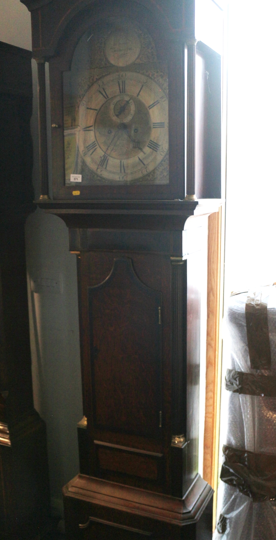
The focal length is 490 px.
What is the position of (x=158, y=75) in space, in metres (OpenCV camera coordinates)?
(0.05, -0.50, 1.29)

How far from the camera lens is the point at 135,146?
134 centimetres

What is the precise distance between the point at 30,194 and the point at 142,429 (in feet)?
3.20

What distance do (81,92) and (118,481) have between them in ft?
3.88

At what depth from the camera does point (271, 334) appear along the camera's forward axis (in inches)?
57.7

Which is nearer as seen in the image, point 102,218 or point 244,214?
point 102,218

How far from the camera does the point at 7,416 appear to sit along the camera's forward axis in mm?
1872

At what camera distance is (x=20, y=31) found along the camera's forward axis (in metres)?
1.91

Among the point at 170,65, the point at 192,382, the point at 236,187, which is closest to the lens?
the point at 170,65

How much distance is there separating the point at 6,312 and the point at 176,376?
76 cm

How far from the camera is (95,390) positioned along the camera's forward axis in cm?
154

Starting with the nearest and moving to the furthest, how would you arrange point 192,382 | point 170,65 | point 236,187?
point 170,65, point 192,382, point 236,187

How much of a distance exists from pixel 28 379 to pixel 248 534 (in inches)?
38.8

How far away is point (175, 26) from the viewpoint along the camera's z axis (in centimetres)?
123

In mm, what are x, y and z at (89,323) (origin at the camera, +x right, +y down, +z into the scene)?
(-149, 165, 1515)

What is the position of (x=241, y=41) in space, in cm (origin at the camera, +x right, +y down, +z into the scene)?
(35, -76, 168)

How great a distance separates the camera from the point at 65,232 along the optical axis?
1.94 metres

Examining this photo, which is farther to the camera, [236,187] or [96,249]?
[236,187]

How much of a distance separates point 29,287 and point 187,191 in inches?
39.6

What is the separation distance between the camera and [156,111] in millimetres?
1301

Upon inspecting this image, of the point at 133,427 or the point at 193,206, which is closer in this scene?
the point at 193,206

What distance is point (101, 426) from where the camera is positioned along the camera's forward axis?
1.55m

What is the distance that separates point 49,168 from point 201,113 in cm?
75
